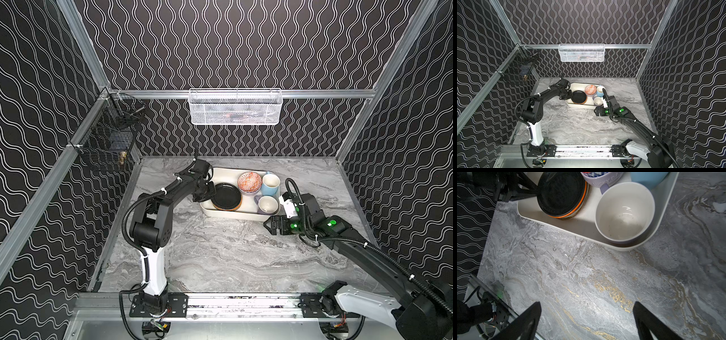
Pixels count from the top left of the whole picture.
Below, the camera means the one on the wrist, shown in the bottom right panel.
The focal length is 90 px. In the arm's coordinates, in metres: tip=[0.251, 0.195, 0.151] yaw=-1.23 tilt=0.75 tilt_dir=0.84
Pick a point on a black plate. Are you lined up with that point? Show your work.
Black plate: at (560, 193)
Going straight down, the gripper lands at: (610, 286)
Error right in the image ≈ -0.129 m
Error up in the image ≈ 0.249 m
Image right, in the arm's axes = (cos(yaw), sin(yaw)) = (cos(-1.23), sin(-1.23)) = (0.334, -0.942)
Image up, in the arm's axes = (-sin(yaw), cos(yaw)) = (0.942, 0.334)
Move = error right · image right + error up · image up = -0.129 · (0.334, -0.942) + 0.249 · (0.942, 0.334) = (0.191, 0.205) m
Goal = tip + move = (0.251, 0.195) + (0.191, 0.205) = (0.442, 0.400) m
Distance to move = √(0.191² + 0.205²) = 0.280 m
Lined up (within 0.02 m)? 0.280 ≥ 0.02, so no
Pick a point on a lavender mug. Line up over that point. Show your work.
Lavender mug: at (624, 211)
Going straight down, the gripper lands at: (610, 286)
Error right in the image ≈ 0.043 m
Error up in the image ≈ 0.158 m
Image right, in the arm's axes = (cos(yaw), sin(yaw)) = (cos(-1.23), sin(-1.23)) = (0.334, -0.942)
Image up, in the arm's axes = (-sin(yaw), cos(yaw)) = (0.942, 0.334)
Move = error right · image right + error up · image up = 0.043 · (0.334, -0.942) + 0.158 · (0.942, 0.334) = (0.163, 0.012) m
Goal = tip + move = (0.251, 0.195) + (0.163, 0.012) = (0.414, 0.207) m
Distance to move = √(0.163² + 0.012²) = 0.163 m
Lined up before the move (within 0.02 m)? 0.163 ≥ 0.02, so no
